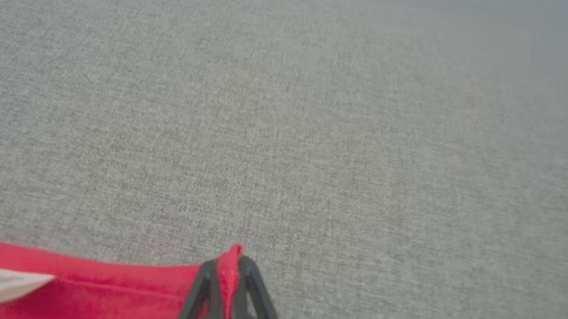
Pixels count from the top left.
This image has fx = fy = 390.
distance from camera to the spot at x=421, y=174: 15 cm
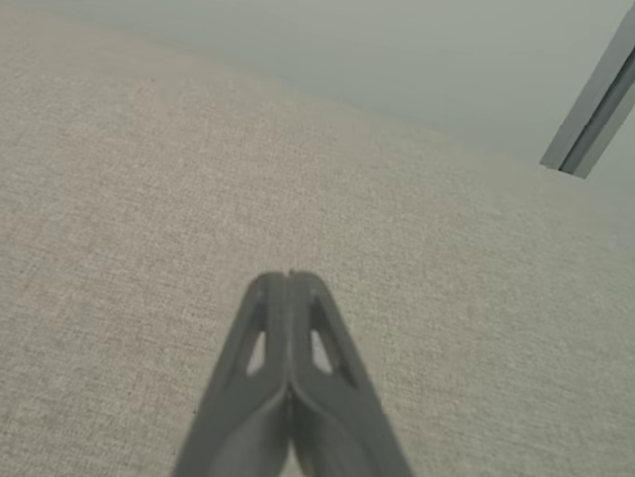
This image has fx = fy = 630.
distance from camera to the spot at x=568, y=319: 30 cm
